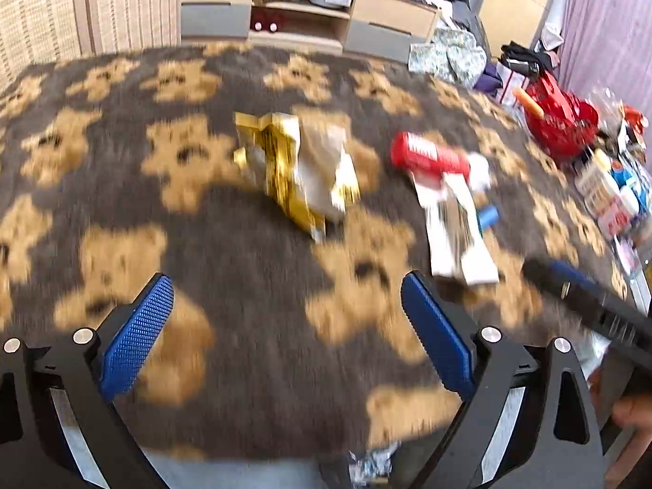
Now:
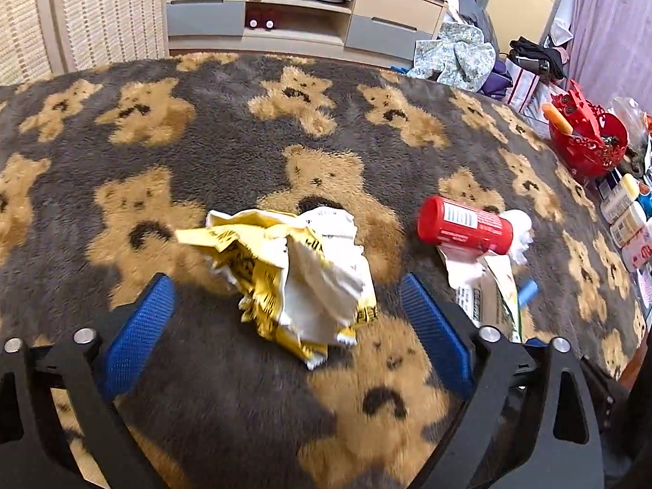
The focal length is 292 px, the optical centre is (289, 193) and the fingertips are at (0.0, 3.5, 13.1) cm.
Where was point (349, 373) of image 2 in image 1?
[342, 247]
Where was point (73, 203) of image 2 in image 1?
[126, 138]
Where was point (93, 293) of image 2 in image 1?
[145, 195]
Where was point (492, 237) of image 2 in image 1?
[451, 166]
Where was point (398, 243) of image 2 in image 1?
[377, 171]
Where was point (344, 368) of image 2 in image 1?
[338, 243]
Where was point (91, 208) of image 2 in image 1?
[142, 140]
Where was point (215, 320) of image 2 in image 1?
[242, 207]
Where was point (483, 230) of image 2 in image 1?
[442, 160]
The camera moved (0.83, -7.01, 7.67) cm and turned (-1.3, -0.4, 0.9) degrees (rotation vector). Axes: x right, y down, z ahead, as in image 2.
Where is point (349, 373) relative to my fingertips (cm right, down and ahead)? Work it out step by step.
Match in image 1: (342, 247)
Lens distortion: too large to triangulate
Depth ≈ 14.6 cm
Right of the camera ≈ 3.6 cm
Down from the camera ≈ 10.7 cm
From the fingertips = (right, down, depth) − fingertips = (3.6, 10.7, 14.6) − (0.0, 3.5, 13.1) = (3.6, 7.2, 1.5) cm
Would the fingertips close on that exact spot? no
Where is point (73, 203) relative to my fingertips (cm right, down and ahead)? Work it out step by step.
Match in image 1: (126, 138)
Lens distortion: too large to triangulate
Depth ≈ 19.2 cm
Right of the camera ≈ -17.8 cm
Down from the camera ≈ 0.8 cm
From the fingertips = (right, down, depth) − fingertips = (-17.8, 0.8, 19.2) − (0.0, 3.5, 13.1) = (-17.8, -2.7, 6.1) cm
Would the fingertips close on that exact spot? no
